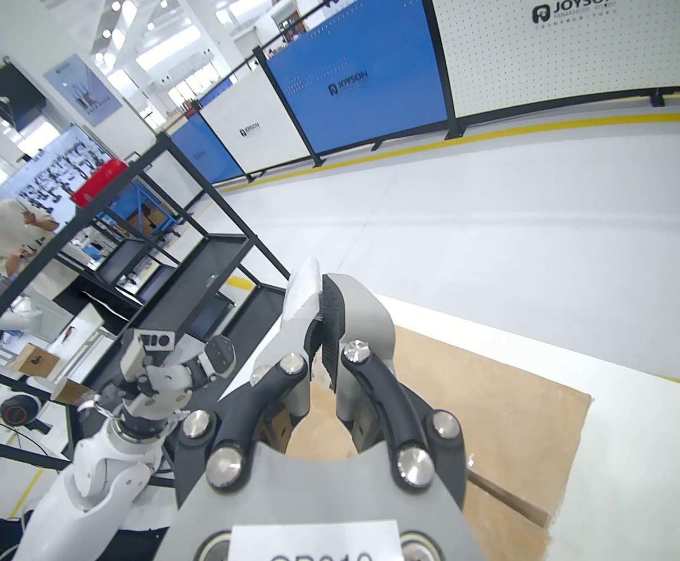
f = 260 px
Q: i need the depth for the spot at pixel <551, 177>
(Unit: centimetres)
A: ~129.7 centimetres
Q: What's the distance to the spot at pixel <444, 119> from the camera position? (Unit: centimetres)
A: ~188.7 centimetres
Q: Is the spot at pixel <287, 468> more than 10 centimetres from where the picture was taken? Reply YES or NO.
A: NO
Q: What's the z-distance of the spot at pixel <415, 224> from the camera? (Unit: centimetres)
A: ~154.1 centimetres
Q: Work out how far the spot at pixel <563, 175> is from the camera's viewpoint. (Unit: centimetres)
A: ~127.0 centimetres
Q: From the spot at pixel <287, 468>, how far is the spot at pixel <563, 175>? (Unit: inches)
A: ~72.0 inches
